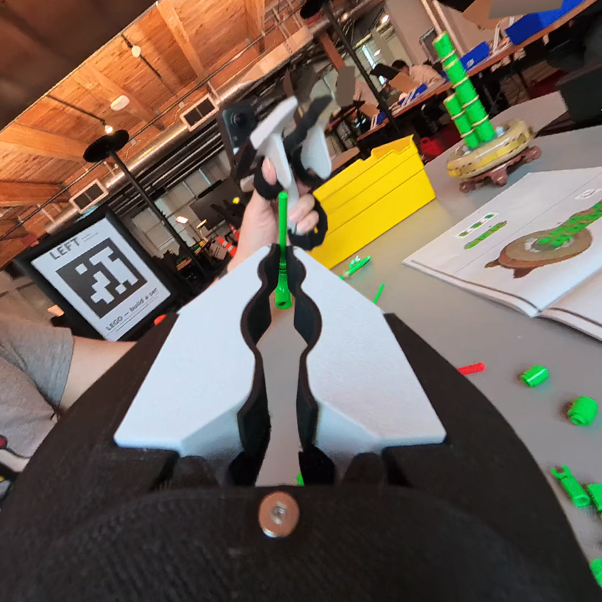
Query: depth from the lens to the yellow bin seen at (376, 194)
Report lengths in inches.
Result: 20.4 inches
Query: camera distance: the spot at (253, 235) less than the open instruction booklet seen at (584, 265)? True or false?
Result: false
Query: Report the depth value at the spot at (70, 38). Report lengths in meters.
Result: 2.243 meters
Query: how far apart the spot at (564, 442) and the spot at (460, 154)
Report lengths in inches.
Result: 15.6 inches
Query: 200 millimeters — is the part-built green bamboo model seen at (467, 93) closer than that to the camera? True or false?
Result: false
